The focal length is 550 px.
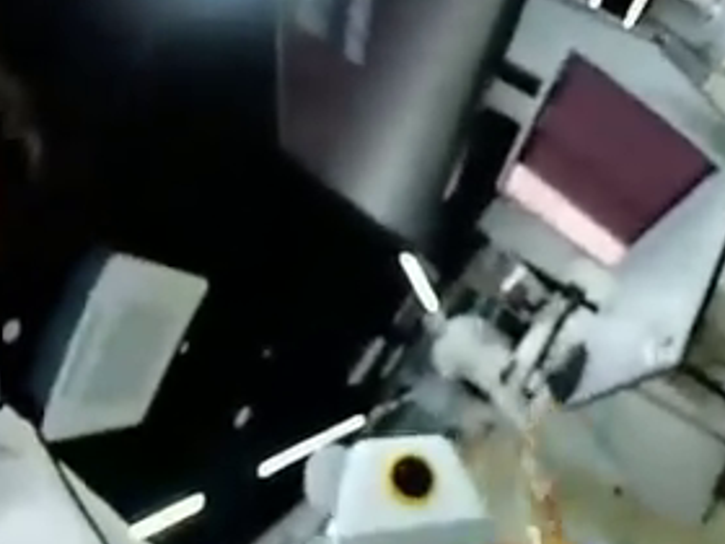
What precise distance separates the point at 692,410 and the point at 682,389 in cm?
8.1

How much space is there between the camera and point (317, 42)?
73.3 cm

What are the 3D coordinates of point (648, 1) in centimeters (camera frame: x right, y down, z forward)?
(234.5, -259.4, 411.5)

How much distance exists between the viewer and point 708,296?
1.407ft

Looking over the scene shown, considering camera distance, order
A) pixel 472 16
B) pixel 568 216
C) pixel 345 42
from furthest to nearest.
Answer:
1. pixel 568 216
2. pixel 345 42
3. pixel 472 16

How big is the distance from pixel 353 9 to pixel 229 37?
2.08 meters

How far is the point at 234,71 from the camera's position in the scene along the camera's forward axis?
8.563 feet

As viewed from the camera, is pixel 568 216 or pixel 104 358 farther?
pixel 104 358

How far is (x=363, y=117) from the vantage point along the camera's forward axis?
0.79 meters

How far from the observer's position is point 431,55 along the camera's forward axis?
60.5cm

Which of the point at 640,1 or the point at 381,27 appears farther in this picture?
the point at 640,1

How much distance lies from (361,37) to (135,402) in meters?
2.59

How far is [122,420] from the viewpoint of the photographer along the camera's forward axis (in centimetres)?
268.9

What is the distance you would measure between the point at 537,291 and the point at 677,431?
0.71 meters

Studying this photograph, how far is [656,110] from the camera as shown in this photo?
0.50m

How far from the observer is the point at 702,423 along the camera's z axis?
1428mm

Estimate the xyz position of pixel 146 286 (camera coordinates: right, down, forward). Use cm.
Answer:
(-103.9, 3.6, 245.3)

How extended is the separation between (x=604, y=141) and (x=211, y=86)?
235.7cm

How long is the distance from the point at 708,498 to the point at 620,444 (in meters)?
0.38

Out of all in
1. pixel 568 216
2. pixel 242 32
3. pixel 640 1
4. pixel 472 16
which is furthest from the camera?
pixel 640 1

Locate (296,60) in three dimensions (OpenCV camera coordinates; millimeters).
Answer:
(-121, -315, 798)

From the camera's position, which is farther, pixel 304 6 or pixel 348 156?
pixel 348 156

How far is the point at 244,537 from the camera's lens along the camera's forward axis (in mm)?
5020
